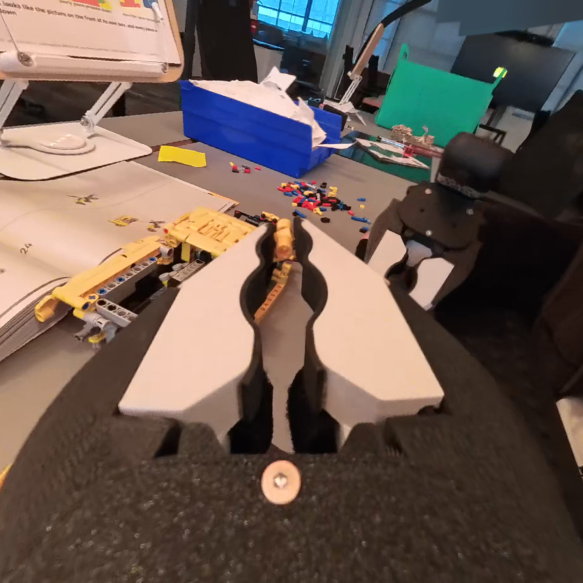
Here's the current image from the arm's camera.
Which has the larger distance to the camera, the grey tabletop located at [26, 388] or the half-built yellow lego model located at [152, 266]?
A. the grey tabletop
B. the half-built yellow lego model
B
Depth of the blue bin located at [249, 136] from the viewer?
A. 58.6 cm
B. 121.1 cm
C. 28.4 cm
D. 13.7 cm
A
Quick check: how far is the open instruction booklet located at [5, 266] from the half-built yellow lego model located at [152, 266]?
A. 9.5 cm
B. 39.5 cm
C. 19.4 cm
A
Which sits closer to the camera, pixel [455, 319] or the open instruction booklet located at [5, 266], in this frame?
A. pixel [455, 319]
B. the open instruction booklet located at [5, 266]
B
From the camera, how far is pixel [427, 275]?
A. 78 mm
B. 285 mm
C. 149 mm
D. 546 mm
B
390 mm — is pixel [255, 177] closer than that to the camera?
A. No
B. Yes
A
